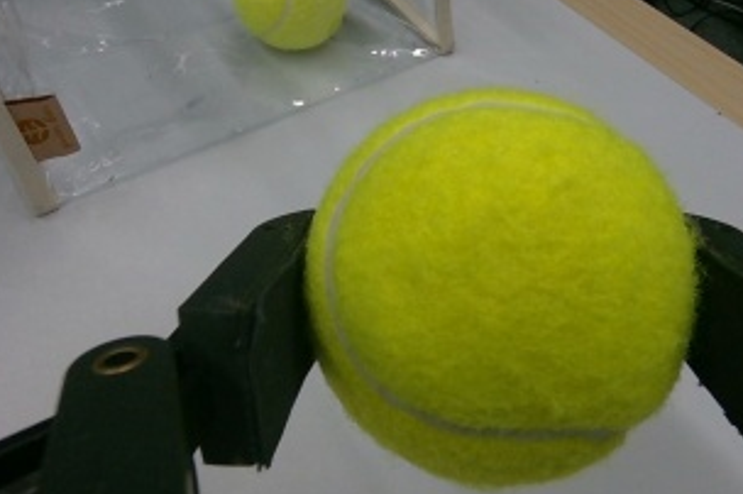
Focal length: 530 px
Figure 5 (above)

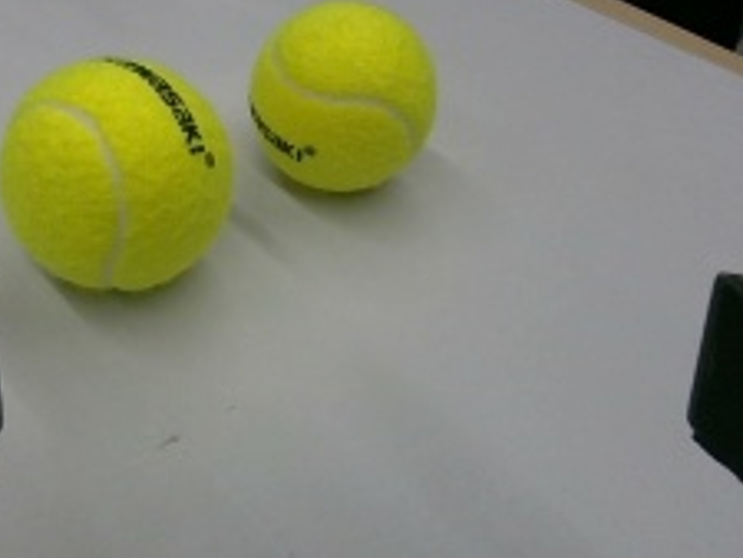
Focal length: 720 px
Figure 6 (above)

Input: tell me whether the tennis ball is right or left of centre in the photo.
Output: left
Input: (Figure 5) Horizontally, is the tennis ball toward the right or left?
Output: right
